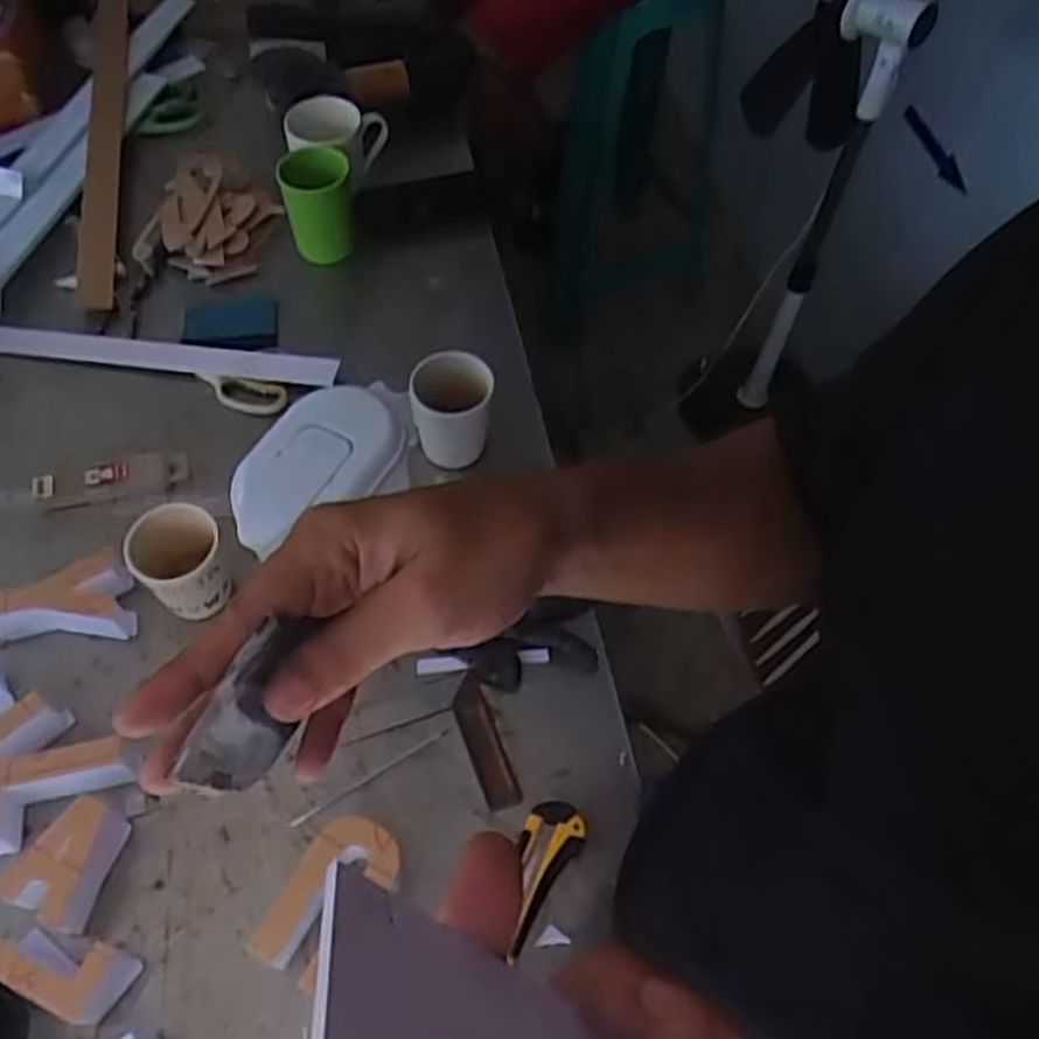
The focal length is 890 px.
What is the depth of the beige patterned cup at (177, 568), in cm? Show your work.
Edge pixels: (181, 501), (181, 619)
Actual size ≈ 9.9 cm
Size in the image = 619 - 501 = 118 px
Distance = focal length * actual size / size in the image = 890 * 9.9 / 118 = 74.7 cm
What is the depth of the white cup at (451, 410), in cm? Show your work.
Edge pixels: (451, 350), (451, 471)
Actual size ≈ 11.1 cm
Size in the image = 471 - 350 = 121 px
Distance = focal length * actual size / size in the image = 890 * 11.1 / 121 = 81.6 cm
